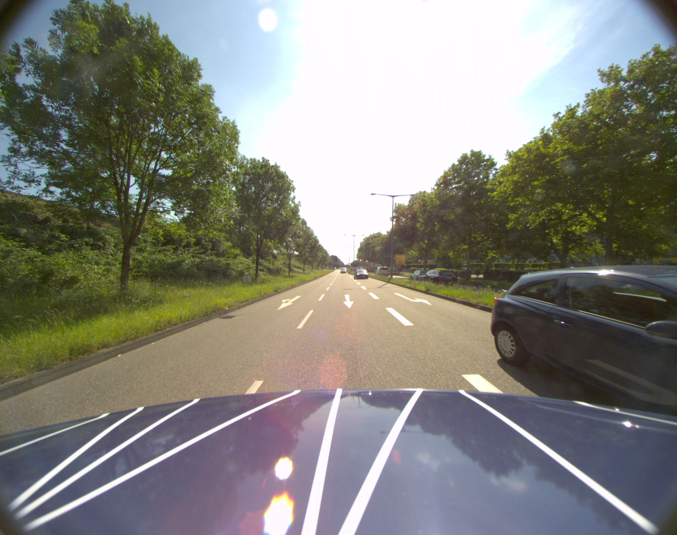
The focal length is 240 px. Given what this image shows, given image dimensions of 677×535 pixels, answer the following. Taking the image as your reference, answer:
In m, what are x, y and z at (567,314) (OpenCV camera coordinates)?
(2.65, 0.51, 2.76)

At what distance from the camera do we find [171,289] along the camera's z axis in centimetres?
1295

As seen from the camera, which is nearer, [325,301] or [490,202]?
[325,301]

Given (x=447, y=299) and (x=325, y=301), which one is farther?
(x=325, y=301)

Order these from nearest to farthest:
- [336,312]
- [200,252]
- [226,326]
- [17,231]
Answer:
[226,326] → [336,312] → [17,231] → [200,252]

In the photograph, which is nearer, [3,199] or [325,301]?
[325,301]

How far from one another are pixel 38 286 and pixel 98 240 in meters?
7.20

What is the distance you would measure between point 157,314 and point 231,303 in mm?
2774

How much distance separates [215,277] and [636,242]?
36.3 meters

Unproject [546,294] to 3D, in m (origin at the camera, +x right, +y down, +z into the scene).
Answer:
(2.66, 0.31, 3.06)

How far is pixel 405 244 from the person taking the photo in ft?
131

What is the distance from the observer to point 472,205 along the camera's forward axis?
1114 inches

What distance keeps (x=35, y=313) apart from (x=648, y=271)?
61861 millimetres

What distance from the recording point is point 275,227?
24.9 metres

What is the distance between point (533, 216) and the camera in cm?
1636

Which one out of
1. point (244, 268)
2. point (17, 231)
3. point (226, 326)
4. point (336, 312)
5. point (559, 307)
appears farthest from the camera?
point (244, 268)

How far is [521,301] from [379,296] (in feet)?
34.6

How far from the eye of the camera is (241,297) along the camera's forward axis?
1148cm

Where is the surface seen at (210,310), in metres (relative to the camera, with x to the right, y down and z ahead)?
(-4.52, 1.40, 8.29)

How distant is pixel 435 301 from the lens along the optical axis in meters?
11.4

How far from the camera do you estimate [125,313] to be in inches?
308

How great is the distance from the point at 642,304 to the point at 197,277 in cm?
2119

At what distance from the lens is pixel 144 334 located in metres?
5.50
